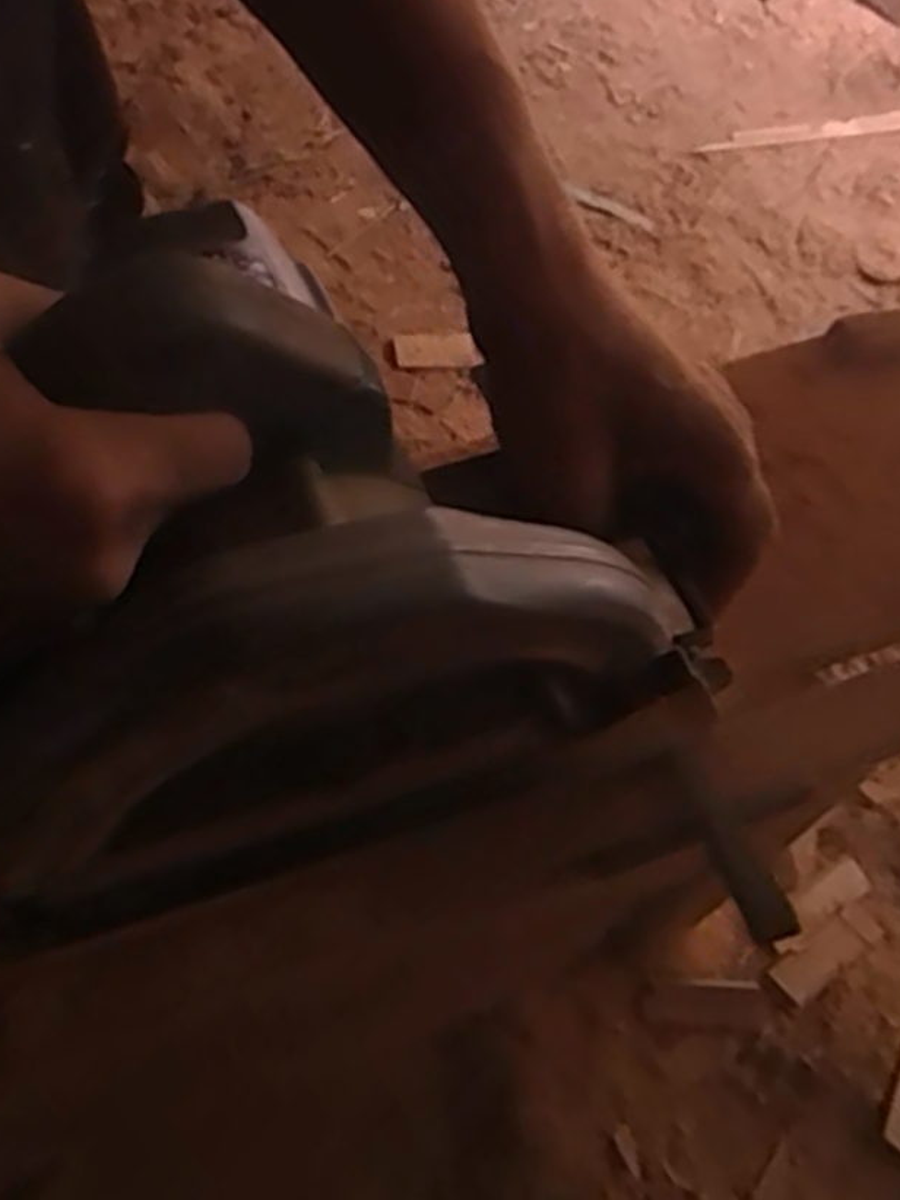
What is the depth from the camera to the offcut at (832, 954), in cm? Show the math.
Edge pixels: (778, 990), (878, 908)
Actual span parallel to the image plane: about 11.5 cm
Span in pixels = sqrt((878 - 778)^2 + (990 - 908)^2) = 129 px
Focal length: about 1070 px
Distance from the camera = focal length * actual span / span in pixels = 1070 * 11.5 / 129 = 95.4 cm
